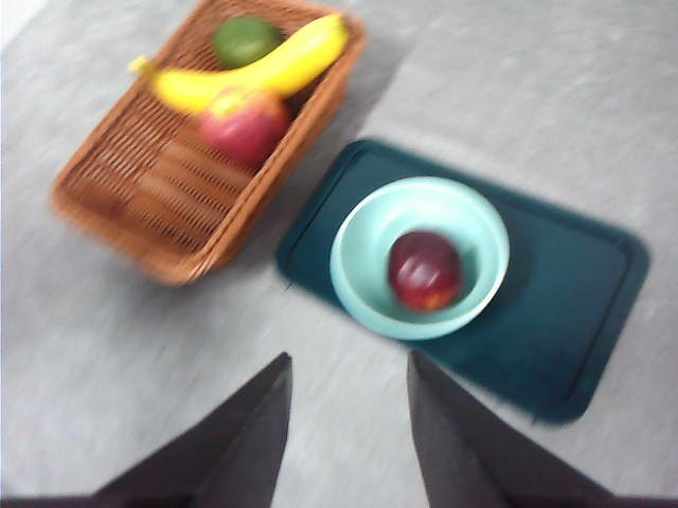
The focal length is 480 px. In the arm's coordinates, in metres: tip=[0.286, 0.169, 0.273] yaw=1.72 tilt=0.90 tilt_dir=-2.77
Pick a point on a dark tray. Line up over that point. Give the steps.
Dark tray: at (537, 348)
Spot straight below the gripper: (437, 459)
Error right in the image ≈ 0.078 m
Error up in the image ≈ 0.072 m
Image right, in the arm's axes = (cos(yaw), sin(yaw)) = (cos(1.72), sin(1.72)) = (-0.149, 0.989)
Image up, in the arm's axes = (-sin(yaw), cos(yaw)) = (-0.989, -0.149)
Move = error right × image right + error up × image up = 0.078 × (-0.149, 0.989) + 0.072 × (-0.989, -0.149) = (-0.083, 0.066) m
Goal = tip + move = (0.286, 0.169) + (-0.083, 0.066) = (0.203, 0.235) m
Length of the move = √((-0.083)² + 0.066²) = 0.106 m
Already lined up (within 0.02 m)? 0.106 ≥ 0.02, so no
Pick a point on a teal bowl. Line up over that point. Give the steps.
Teal bowl: at (429, 203)
Spot straight below the gripper: (437, 459)
Error right in the image ≈ 0.013 m
Error up in the image ≈ 0.181 m
Image right, in the arm's axes = (cos(yaw), sin(yaw)) = (cos(1.72), sin(1.72)) = (-0.149, 0.989)
Image up, in the arm's axes = (-sin(yaw), cos(yaw)) = (-0.989, -0.149)
Move = error right × image right + error up × image up = 0.013 × (-0.149, 0.989) + 0.181 × (-0.989, -0.149) = (-0.181, -0.014) m
Goal = tip + move = (0.286, 0.169) + (-0.181, -0.014) = (0.105, 0.155) m
Length of the move = √((-0.181)² + (-0.014)²) = 0.182 m
Already lined up (within 0.02 m)? 0.182 ≥ 0.02, so no
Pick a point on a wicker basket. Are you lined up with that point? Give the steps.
Wicker basket: at (142, 185)
Spot straight below the gripper: (437, 459)
Error right in the image ≈ -0.268 m
Error up in the image ≈ 0.254 m
Image right, in the arm's axes = (cos(yaw), sin(yaw)) = (cos(1.72), sin(1.72)) = (-0.149, 0.989)
Image up, in the arm's axes = (-sin(yaw), cos(yaw)) = (-0.989, -0.149)
Move = error right × image right + error up × image up = -0.268 × (-0.149, 0.989) + 0.254 × (-0.989, -0.149) = (-0.211, -0.303) m
Goal = tip + move = (0.286, 0.169) + (-0.211, -0.303) = (0.075, -0.134) m
Length of the move = √((-0.211)² + (-0.303)²) = 0.369 m
Lined up (within 0.02 m)? 0.369 ≥ 0.02, so no
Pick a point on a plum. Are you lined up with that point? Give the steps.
Plum: at (425, 265)
Spot straight below the gripper: (437, 459)
Error right in the image ≈ 0.008 m, after correcting for the viewing angle (in raw pixels, the point is left of the landing spot)
Error up in the image ≈ 0.117 m
Image right, in the arm's axes = (cos(yaw), sin(yaw)) = (cos(1.72), sin(1.72)) = (-0.149, 0.989)
Image up, in the arm's axes = (-sin(yaw), cos(yaw)) = (-0.989, -0.149)
Move = error right × image right + error up × image up = 0.008 × (-0.149, 0.989) + 0.117 × (-0.989, -0.149) = (-0.117, -0.010) m
Goal = tip + move = (0.286, 0.169) + (-0.117, -0.010) = (0.169, 0.159) m
Length of the move = √((-0.117)² + (-0.010)²) = 0.117 m
Lined up (within 0.02 m)? 0.117 ≥ 0.02, so no
